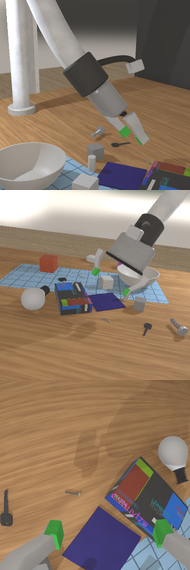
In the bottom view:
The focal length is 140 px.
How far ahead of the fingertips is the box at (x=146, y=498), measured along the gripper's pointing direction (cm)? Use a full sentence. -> Depth-wise, along the approach, the box at (x=146, y=498) lies in front of the fingers by 7.5 centimetres.
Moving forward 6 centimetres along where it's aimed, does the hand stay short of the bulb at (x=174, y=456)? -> yes
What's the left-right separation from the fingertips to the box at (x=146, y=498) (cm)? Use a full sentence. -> Seen from the wrist camera, the box at (x=146, y=498) is offset from the fingertips by 6.0 centimetres to the right.
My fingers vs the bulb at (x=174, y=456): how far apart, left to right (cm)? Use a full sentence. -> The sideways correction needed to align the end effector with the bulb at (x=174, y=456) is 11.7 centimetres to the right.
